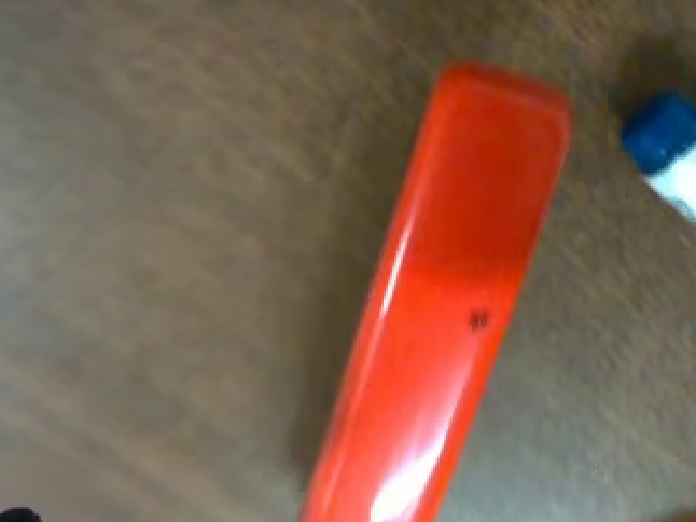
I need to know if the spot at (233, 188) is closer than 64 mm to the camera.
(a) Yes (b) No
b
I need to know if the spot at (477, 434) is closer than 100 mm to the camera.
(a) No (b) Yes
a
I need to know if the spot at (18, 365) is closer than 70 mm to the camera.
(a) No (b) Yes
a
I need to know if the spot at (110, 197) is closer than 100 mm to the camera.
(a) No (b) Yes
a
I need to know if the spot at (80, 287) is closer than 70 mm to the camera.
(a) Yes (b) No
b
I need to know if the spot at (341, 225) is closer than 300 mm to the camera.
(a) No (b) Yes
b
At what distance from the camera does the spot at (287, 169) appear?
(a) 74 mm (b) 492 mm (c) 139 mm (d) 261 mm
c
